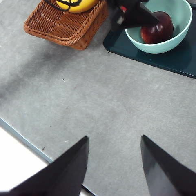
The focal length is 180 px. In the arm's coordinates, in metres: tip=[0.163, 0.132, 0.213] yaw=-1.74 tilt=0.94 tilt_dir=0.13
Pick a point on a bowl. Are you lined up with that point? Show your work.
Bowl: at (176, 20)
Where the gripper would land if it went straight down: (160, 175)
Gap right in the picture ≈ 0.068 m
Gap up in the picture ≈ 0.273 m
Picture right, in the arm's axes = (cos(yaw), sin(yaw)) = (cos(-1.74), sin(-1.74)) = (-0.168, -0.986)
Picture up, in the arm's axes = (-sin(yaw), cos(yaw)) = (0.986, -0.168)
Move = gap right · picture right + gap up · picture up = 0.068 · (-0.168, -0.986) + 0.273 · (0.986, -0.168) = (0.258, -0.113) m
Goal = tip + move = (0.163, 0.132) + (0.258, -0.113) = (0.421, 0.019) m
Distance to move = √(0.258² + (-0.113)²) = 0.282 m
Lined up (within 0.02 m)? 0.282 ≥ 0.02, so no
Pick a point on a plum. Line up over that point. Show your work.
Plum: at (159, 26)
Where the gripper would land if it went straight down: (160, 175)
Gap right in the picture ≈ 0.037 m
Gap up in the picture ≈ 0.235 m
Picture right, in the arm's axes = (cos(yaw), sin(yaw)) = (cos(-1.74), sin(-1.74)) = (-0.168, -0.986)
Picture up, in the arm's axes = (-sin(yaw), cos(yaw)) = (0.986, -0.168)
Move = gap right · picture right + gap up · picture up = 0.037 · (-0.168, -0.986) + 0.235 · (0.986, -0.168) = (0.225, -0.076) m
Goal = tip + move = (0.163, 0.132) + (0.225, -0.076) = (0.388, 0.056) m
Distance to move = √(0.225² + (-0.076)²) = 0.237 m
Lined up before the move (within 0.02 m)? 0.237 ≥ 0.02, so no
